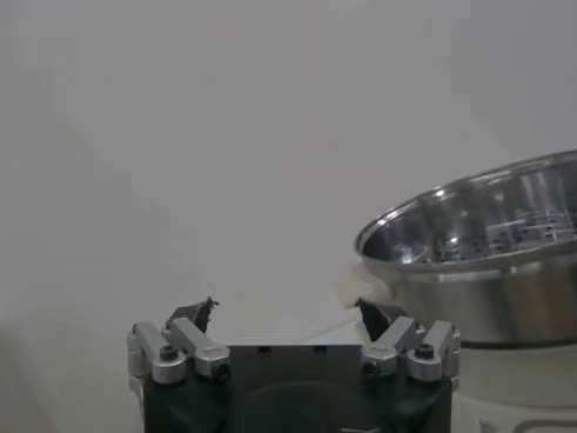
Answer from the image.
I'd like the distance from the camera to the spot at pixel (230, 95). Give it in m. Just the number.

0.643

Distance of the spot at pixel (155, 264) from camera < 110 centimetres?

yes

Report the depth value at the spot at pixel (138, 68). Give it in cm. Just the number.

62.1

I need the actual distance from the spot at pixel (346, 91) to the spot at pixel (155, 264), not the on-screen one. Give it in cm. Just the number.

44.6

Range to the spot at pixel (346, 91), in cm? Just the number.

67.0

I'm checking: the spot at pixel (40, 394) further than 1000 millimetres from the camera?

no

